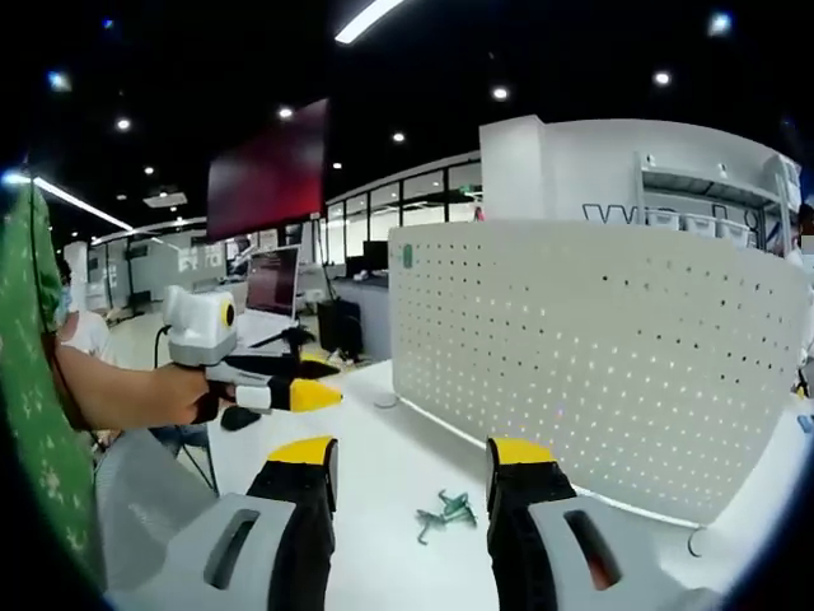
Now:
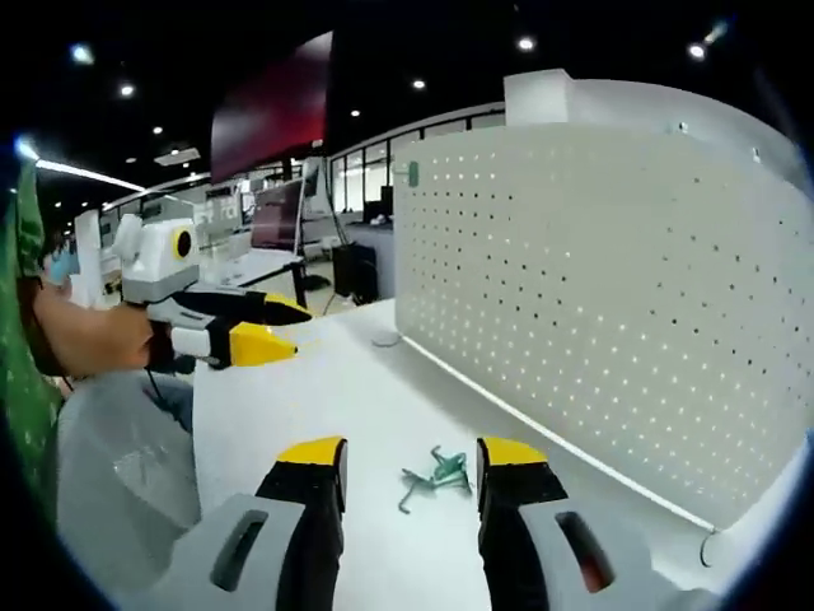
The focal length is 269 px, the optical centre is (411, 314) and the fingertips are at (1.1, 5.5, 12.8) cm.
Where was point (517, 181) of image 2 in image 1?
[502, 262]
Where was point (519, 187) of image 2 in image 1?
[504, 266]
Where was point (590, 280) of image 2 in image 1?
[573, 332]
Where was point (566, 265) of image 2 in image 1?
[549, 321]
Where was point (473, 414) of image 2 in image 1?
[471, 463]
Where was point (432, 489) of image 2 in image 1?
[443, 524]
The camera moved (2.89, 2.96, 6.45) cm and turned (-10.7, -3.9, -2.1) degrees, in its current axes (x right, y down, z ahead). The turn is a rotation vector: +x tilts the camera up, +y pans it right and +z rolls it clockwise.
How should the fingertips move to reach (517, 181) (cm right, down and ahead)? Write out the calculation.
Match in image 1: (502, 262)
Lens distortion: too large to triangulate
Depth ≈ 25.6 cm
Right of the camera ≈ 11.8 cm
Down from the camera ≈ -14.9 cm
From the fingertips = (right, down, depth) - fingertips = (11.8, -14.9, 25.6) - (1.1, 5.5, 12.8) = (10.7, -20.4, 12.8) cm
Would the fingertips close on that exact spot? no
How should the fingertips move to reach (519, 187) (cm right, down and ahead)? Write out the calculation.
Match in image 1: (504, 266)
Lens distortion: too large to triangulate
Depth ≈ 25.6 cm
Right of the camera ≈ 12.0 cm
Down from the camera ≈ -14.1 cm
From the fingertips = (right, down, depth) - fingertips = (12.0, -14.1, 25.6) - (1.1, 5.5, 12.8) = (10.9, -19.6, 12.8) cm
Would the fingertips close on that exact spot? no
